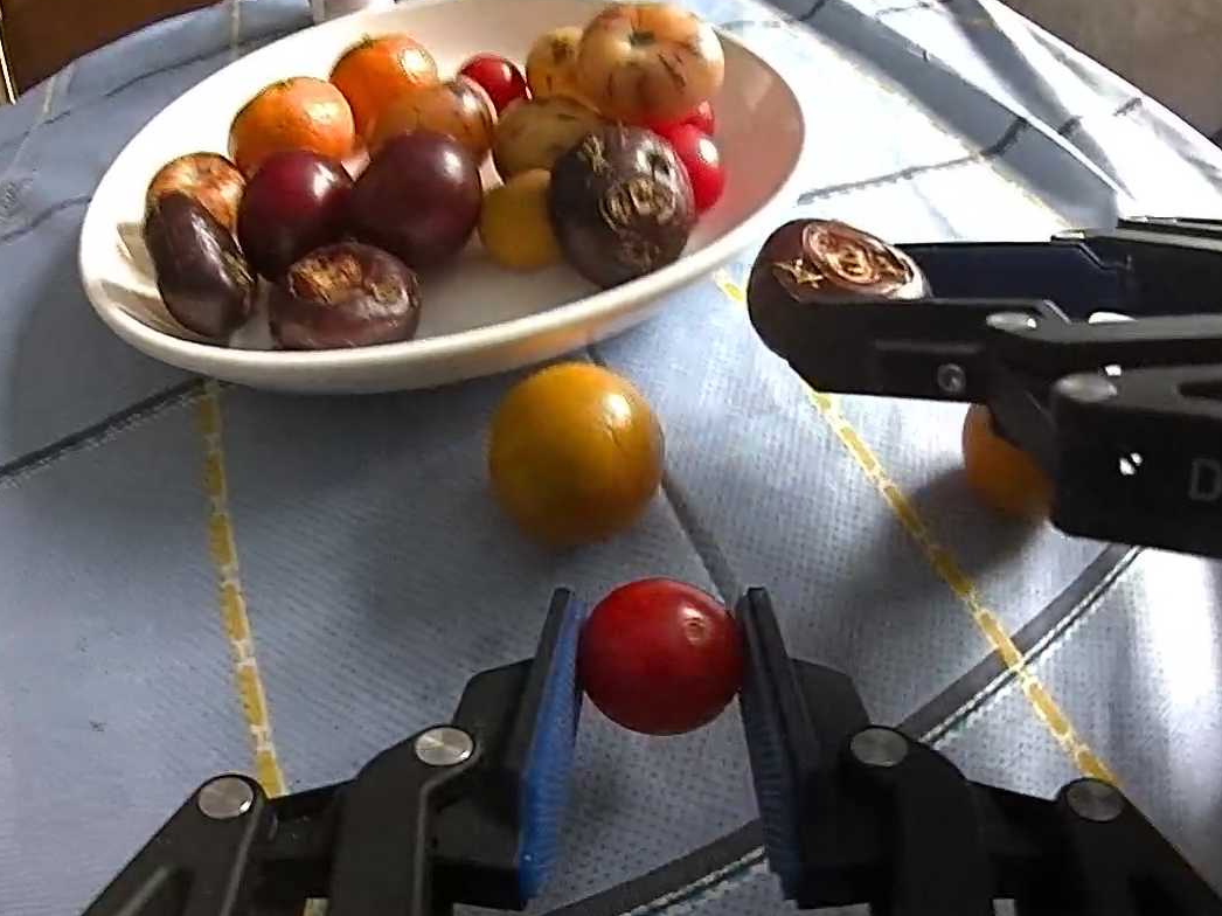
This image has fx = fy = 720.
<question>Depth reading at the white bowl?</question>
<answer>14.9 cm</answer>
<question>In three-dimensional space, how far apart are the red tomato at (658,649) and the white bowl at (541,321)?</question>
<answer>7.5 cm</answer>
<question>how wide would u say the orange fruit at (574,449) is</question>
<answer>3.7 cm</answer>
